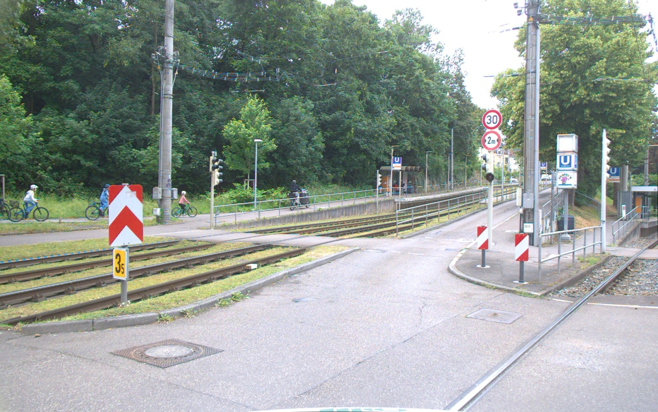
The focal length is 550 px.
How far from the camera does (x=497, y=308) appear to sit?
8.27 metres

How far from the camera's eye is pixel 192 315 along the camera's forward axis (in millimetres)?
7197

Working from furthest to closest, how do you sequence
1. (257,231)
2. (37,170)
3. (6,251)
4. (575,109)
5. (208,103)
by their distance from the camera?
(208,103)
(37,170)
(575,109)
(257,231)
(6,251)

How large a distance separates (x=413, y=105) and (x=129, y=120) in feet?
95.8

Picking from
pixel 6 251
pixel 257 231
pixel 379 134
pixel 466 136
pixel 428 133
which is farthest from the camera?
pixel 466 136

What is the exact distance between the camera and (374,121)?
50820 millimetres

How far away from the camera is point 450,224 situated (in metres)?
25.7

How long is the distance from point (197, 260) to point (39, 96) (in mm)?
31161

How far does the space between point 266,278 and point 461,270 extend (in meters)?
4.49

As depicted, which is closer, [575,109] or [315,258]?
[315,258]

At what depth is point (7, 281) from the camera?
1079 cm

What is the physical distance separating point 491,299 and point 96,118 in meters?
33.8

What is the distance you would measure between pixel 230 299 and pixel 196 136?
33.4 metres

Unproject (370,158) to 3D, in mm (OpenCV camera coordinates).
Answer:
(3504, -4040, 52816)

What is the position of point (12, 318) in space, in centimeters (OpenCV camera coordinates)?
(-415, 142, 712)

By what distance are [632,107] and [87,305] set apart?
30.2 meters

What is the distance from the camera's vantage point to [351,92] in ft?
158

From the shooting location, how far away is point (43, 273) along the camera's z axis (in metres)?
11.7

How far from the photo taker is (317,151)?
1665 inches

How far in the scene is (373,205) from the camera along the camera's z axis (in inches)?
1638

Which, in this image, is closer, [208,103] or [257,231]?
[257,231]

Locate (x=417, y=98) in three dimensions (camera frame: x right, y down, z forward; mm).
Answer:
(8425, -10108, 56211)

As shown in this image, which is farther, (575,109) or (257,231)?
(575,109)
